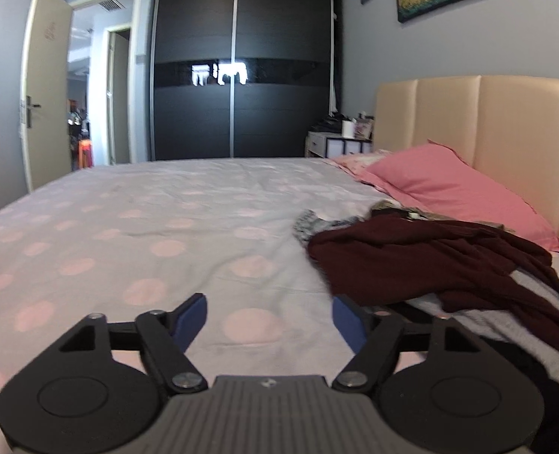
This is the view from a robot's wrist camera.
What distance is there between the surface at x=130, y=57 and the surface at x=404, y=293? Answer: 270.9 cm.
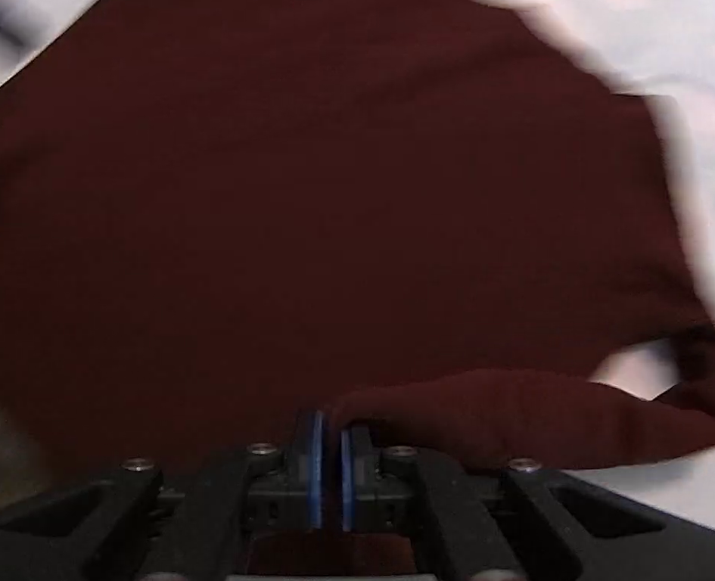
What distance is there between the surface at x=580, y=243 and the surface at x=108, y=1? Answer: 32.7 cm.
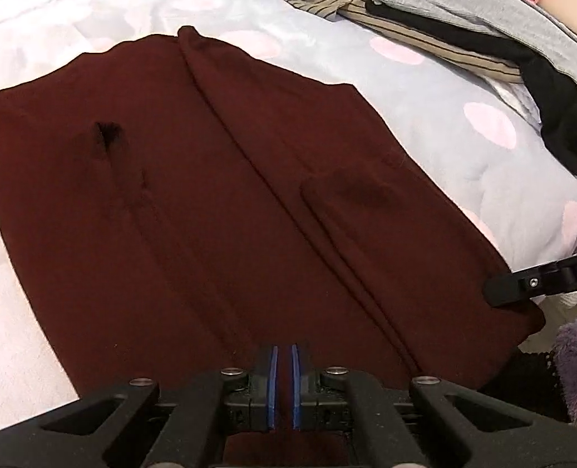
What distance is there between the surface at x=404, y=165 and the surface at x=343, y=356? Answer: 16.1 cm.
